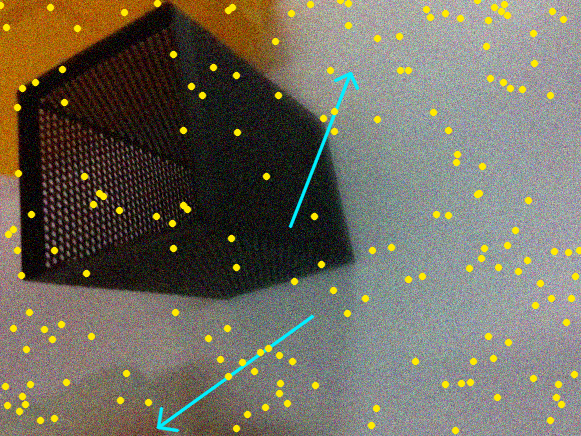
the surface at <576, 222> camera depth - 20.2 cm.
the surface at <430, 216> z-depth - 22.9 cm.
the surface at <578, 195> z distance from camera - 20.3 cm.
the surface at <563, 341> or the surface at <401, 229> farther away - The surface at <401, 229>.
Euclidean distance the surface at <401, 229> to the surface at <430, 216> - 1.3 cm.
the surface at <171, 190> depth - 24.7 cm.
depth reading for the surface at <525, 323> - 20.4 cm.
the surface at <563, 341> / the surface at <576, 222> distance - 4.3 cm.
